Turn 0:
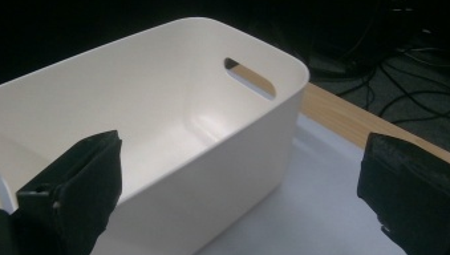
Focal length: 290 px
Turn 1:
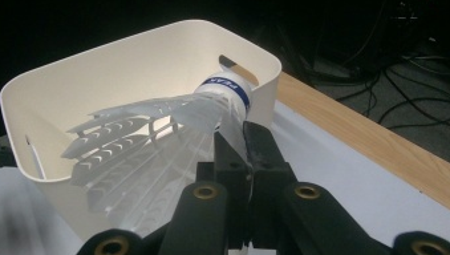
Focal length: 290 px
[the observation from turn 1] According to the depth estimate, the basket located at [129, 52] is 36 cm from the camera.
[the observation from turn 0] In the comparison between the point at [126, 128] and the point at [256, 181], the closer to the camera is the point at [256, 181].
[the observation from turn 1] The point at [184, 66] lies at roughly 43 cm from the camera.
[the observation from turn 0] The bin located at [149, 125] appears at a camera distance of 38 cm.
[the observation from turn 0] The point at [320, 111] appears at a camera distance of 46 cm.
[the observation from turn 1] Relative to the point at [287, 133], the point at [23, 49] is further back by 55 cm.
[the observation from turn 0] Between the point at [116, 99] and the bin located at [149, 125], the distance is 6 cm.
